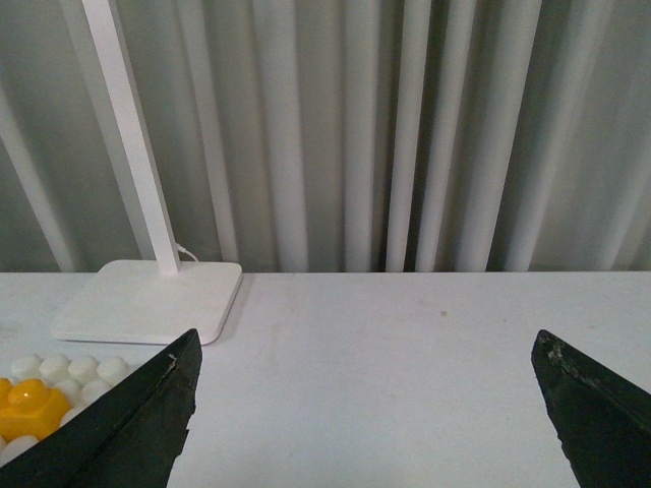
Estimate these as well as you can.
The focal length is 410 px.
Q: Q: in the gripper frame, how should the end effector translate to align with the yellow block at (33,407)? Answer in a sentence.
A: Go 26 cm to the left and 22 cm down.
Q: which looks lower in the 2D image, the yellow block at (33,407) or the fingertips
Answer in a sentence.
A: The yellow block at (33,407) is lower in the 2D image.
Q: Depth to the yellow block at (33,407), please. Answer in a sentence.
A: It's 34 cm away.
